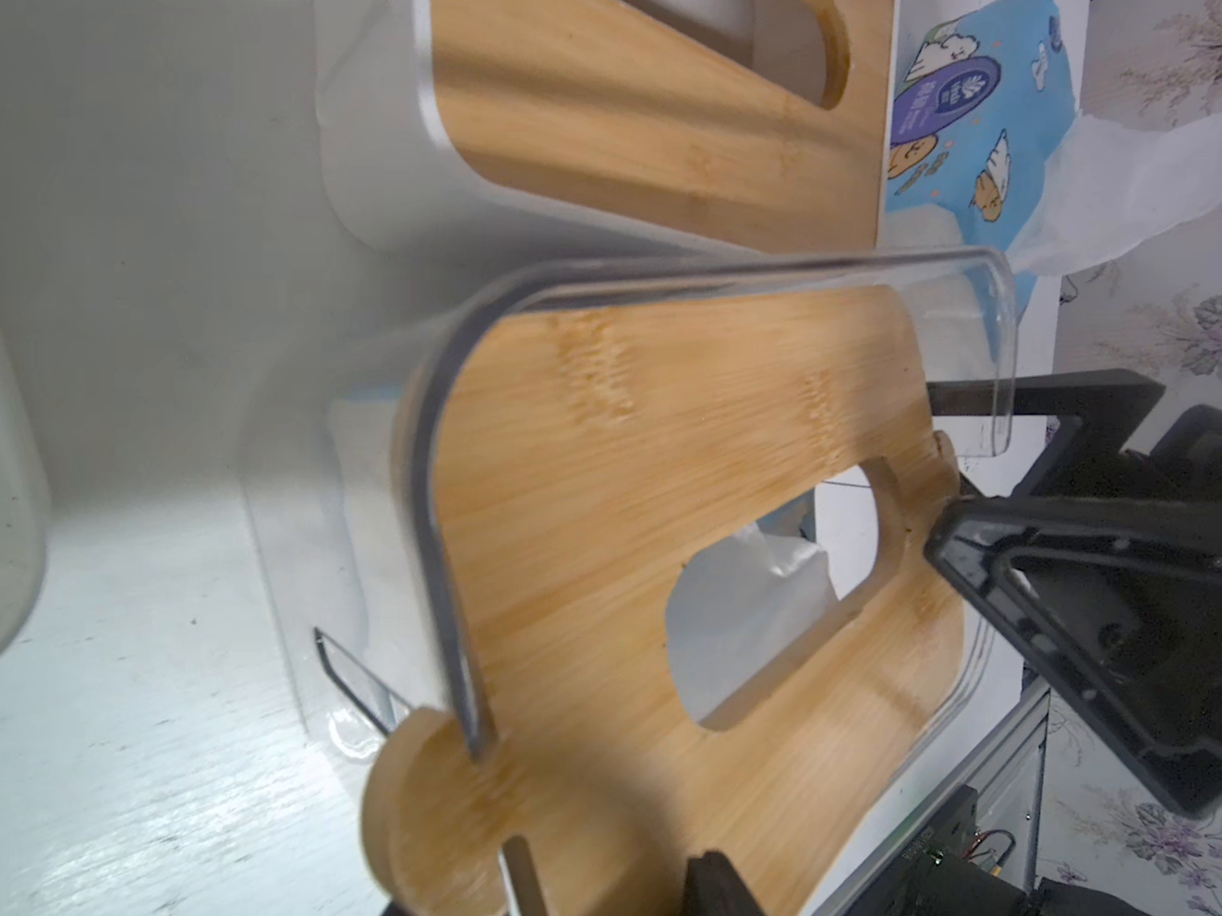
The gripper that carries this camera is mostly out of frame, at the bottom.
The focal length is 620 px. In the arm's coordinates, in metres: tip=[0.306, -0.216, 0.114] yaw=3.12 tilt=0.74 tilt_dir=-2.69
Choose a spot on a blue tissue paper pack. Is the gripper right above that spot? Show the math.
Blue tissue paper pack: pixel (985, 86)
Going straight down, the gripper lands at: (576, 882)
Gap right in the picture ≈ 0.266 m
Gap up in the picture ≈ 0.198 m
Picture right, in the arm's axes = (cos(yaw), sin(yaw)) = (cos(3.12), sin(3.12)) = (-1.000, 0.022)
Picture up, in the arm's axes = (-sin(yaw), cos(yaw)) = (-0.022, -1.000)
Move = gap right × picture right + gap up × picture up = 0.266 × (-1.000, 0.022) + 0.198 × (-0.022, -1.000) = (-0.270, -0.192) m
Goal = tip + move = (0.306, -0.216) + (-0.270, -0.192) = (0.036, -0.408) m
Distance to move = √((-0.270)² + (-0.192)²) = 0.331 m
Lined up (within 0.02 m)? 0.331 ≥ 0.02, so no
